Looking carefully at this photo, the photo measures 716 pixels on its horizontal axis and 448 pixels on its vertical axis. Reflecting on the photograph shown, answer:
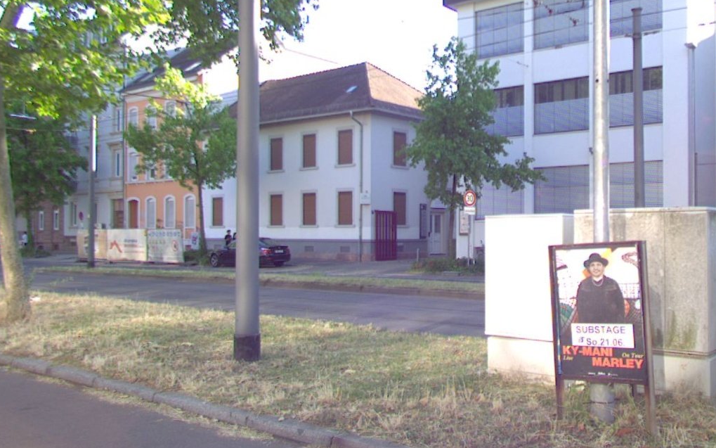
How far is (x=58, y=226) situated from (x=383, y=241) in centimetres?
3377

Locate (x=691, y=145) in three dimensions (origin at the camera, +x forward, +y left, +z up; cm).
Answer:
(2609, -1312, 301)

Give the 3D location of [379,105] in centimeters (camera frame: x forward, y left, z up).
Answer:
(3730, -117, 608)

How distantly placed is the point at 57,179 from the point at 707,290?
51755 millimetres

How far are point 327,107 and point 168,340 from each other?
3198cm

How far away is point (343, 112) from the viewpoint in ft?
124

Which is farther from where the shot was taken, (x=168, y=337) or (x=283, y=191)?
(x=283, y=191)

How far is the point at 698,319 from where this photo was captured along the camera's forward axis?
16.2 feet

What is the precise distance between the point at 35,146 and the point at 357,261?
29.4m

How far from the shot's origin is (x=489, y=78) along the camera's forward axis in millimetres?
27225

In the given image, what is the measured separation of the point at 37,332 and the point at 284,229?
3216 cm

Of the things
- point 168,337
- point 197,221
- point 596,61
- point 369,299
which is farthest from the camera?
point 197,221

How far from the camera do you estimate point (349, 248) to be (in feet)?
125

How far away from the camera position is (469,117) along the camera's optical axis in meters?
28.3

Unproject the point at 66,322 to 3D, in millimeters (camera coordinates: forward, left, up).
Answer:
(10491, 4020, -1341)

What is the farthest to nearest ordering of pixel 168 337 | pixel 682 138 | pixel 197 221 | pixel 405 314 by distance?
1. pixel 197 221
2. pixel 682 138
3. pixel 405 314
4. pixel 168 337

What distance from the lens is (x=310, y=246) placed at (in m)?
40.2

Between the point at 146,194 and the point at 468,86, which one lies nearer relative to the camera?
the point at 468,86

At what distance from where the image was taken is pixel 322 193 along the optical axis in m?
39.6

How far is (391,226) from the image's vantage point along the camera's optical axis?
38.1 metres

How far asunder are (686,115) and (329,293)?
16.0 m

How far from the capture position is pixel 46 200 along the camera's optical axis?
5250cm

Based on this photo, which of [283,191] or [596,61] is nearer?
[596,61]
